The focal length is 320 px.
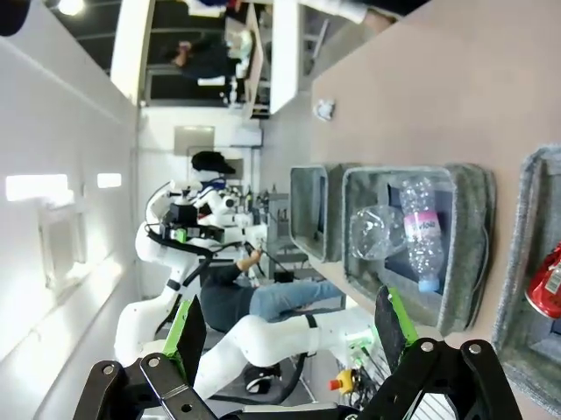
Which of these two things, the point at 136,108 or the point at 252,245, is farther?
the point at 136,108

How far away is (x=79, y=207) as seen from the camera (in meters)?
3.02

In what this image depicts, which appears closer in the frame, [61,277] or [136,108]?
[61,277]

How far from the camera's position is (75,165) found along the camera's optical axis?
2933 mm

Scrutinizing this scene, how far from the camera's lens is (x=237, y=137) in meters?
5.78

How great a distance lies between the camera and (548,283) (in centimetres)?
21.3

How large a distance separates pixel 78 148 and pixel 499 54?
3681 millimetres

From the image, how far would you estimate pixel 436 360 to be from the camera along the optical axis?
0.09 metres

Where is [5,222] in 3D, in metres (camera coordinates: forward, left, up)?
(1.627, 1.877, -0.037)

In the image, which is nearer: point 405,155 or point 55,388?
point 405,155

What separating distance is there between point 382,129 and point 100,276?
3786 millimetres

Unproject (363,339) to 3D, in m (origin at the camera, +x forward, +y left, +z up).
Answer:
(0.877, -0.253, -0.360)

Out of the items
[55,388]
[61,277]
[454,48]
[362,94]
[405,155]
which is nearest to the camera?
[454,48]

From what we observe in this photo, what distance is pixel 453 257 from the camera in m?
0.33

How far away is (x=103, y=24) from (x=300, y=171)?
643.3 cm

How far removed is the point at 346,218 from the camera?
0.59 meters

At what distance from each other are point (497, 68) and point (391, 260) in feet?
1.26

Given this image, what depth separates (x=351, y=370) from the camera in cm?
97.8

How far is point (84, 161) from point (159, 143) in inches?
97.11

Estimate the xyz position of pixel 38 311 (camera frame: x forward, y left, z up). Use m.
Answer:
(1.946, 1.898, -0.744)

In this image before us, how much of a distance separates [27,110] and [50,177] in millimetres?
684

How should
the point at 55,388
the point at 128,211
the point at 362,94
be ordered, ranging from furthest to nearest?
the point at 128,211 > the point at 55,388 > the point at 362,94

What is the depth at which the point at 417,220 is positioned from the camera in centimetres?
42.8
